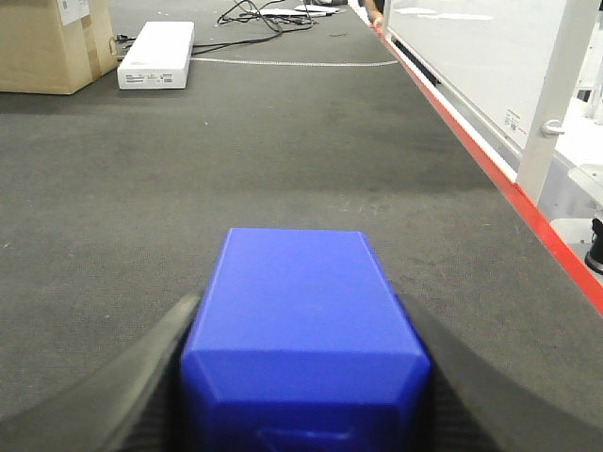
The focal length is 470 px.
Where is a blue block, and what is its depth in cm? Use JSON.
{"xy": [304, 358], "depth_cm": 8.6}
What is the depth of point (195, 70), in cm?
119.3
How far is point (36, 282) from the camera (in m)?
0.466
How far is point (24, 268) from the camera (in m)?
0.485
